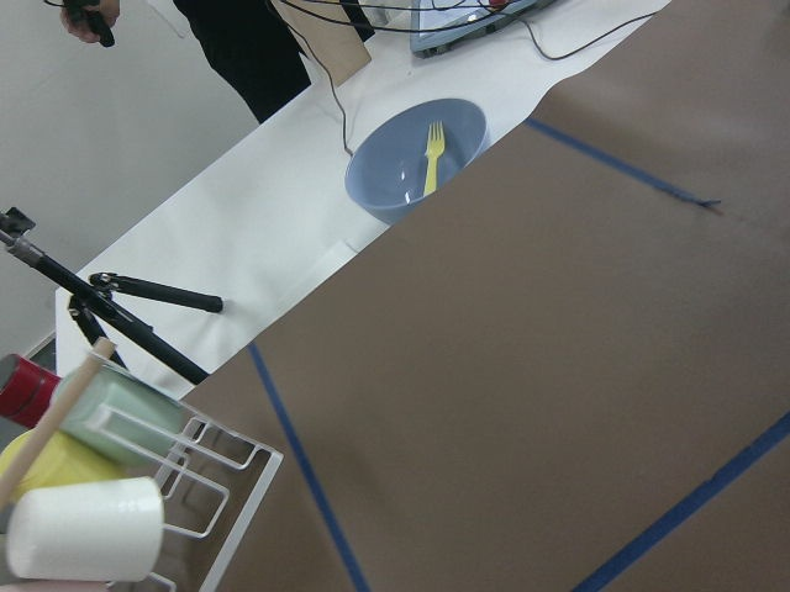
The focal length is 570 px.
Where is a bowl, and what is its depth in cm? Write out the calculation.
Location: (385, 173)
Edges: (355, 201), (473, 104)
Span in pixels = sqrt((473 - 355)**2 + (201 - 104)**2) = 153 px
Real span ~ 19.1 cm
Distance from the camera = focal length * real span / span in pixels = 570 * 19.1 / 153 = 71.2 cm
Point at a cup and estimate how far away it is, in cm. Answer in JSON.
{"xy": [87, 530], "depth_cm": 39.4}
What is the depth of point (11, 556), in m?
0.384
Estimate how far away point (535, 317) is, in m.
0.480
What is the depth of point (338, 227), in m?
0.856
